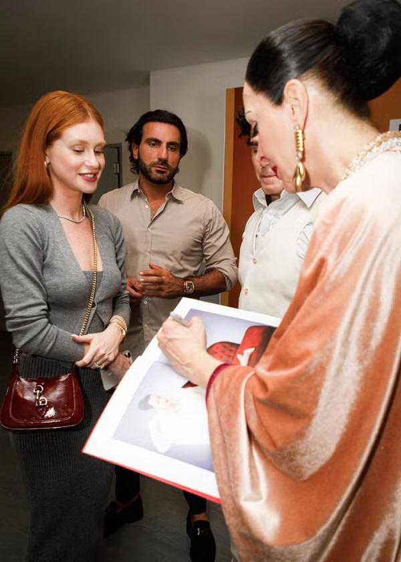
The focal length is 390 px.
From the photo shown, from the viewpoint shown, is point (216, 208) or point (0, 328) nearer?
point (216, 208)

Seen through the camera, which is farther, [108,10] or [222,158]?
[222,158]

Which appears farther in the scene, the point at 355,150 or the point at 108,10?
the point at 108,10

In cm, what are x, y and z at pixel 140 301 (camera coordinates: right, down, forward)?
(-28, 9, 180)

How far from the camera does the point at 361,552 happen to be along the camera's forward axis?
0.63 m

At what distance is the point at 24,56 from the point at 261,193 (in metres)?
2.71

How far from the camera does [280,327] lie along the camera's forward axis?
2.10 feet

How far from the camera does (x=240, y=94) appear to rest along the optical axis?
2723 mm

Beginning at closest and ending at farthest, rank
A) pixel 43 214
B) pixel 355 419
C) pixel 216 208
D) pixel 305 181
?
pixel 355 419
pixel 305 181
pixel 43 214
pixel 216 208

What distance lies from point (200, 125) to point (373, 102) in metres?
1.37

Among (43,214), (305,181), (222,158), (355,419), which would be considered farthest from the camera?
(222,158)

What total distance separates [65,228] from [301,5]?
2032mm

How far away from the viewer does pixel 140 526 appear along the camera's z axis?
6.15ft

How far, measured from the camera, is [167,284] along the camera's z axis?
65.4 inches

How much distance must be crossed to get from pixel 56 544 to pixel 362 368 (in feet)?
3.66

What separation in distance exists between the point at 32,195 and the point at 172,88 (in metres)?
2.57

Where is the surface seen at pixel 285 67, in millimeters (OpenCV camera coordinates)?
(140, -351, 642)

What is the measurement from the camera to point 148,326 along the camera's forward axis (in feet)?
5.96

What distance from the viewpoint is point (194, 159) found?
10.7 feet

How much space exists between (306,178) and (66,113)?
756 mm

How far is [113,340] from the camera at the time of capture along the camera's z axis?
1216mm

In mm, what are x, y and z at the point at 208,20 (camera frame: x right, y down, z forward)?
(47, -1585, 2379)

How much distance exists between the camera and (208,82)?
3127 mm
